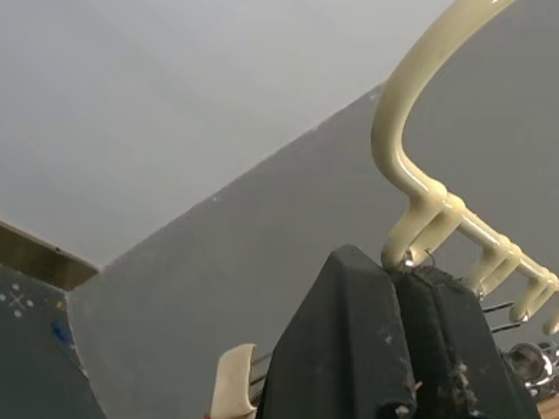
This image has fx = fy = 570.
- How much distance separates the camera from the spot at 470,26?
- 7.3 cm
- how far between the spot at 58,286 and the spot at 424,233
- 111.4 cm
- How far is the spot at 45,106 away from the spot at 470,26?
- 84.6 cm
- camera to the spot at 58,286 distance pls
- 110.2 cm
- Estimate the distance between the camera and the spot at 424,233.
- 8.9 cm
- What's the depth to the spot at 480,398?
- 6.3 cm
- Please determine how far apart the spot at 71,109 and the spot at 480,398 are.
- 86.1 cm
